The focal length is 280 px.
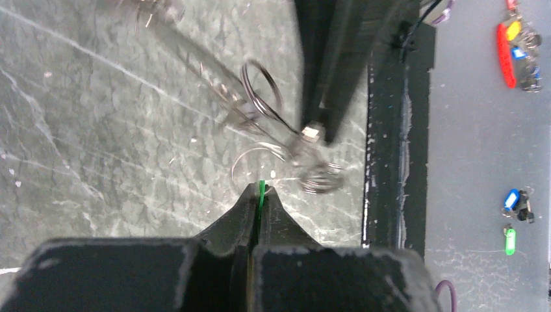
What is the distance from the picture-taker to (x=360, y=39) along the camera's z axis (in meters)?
0.070

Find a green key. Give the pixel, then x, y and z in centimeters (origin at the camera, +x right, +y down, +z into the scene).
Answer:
(262, 192), at (-0.6, 1.6, 12.9)

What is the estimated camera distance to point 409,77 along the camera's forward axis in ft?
1.334

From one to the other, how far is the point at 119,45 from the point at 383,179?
1.146 feet

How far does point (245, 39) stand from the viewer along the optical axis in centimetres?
30.7

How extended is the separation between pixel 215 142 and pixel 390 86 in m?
0.260

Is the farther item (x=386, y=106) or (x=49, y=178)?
(x=386, y=106)

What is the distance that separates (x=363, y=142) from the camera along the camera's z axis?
1.232ft

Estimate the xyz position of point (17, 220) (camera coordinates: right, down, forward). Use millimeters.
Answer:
(-210, 51, 226)

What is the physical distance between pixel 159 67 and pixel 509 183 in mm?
618

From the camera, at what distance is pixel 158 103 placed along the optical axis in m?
0.270

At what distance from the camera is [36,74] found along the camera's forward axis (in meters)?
0.231

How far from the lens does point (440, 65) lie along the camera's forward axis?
0.437 m

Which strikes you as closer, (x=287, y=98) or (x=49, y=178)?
(x=49, y=178)

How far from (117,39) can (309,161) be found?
9.21 inches

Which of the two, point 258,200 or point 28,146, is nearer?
point 258,200

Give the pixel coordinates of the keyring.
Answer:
(260, 88)

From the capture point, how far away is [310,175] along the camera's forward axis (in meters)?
0.341

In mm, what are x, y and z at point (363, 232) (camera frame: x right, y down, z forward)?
(119, 100, 375)
